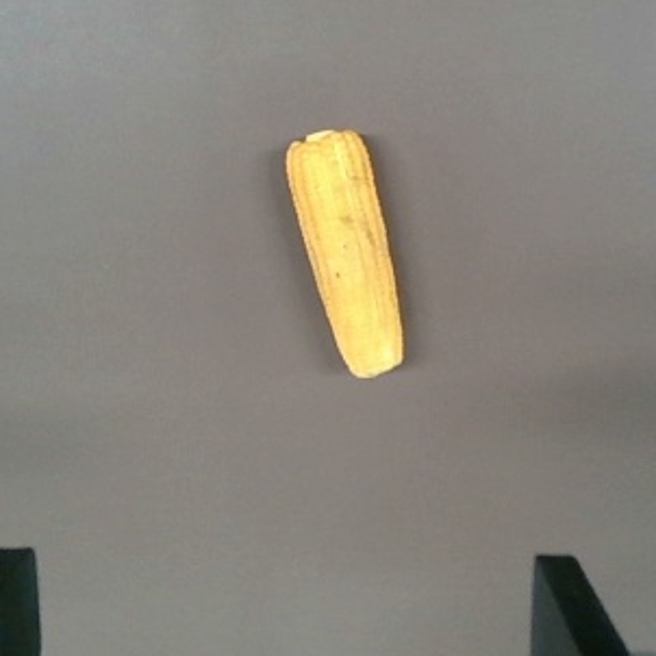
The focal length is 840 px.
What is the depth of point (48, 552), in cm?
60.2
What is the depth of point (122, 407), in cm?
57.8
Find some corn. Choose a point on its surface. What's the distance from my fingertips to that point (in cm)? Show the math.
Where the fingertips would meet: pixel (293, 574), depth ≈ 16.4 cm
Corn: pixel (326, 166), depth ≈ 50.0 cm
Ahead = object depth - fingertip depth = 50.0 - 16.4 = 33.6 cm
Right of the fingertips ≈ -0.2 cm
Down from the fingertips ≈ -12.0 cm
Straight-line distance = sqrt(ahead^2 + right^2 + down^2) = sqrt(33.6^2 + (-0.2)^2 + (-12.0)^2) = 35.7 cm
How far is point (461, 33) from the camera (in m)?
0.52
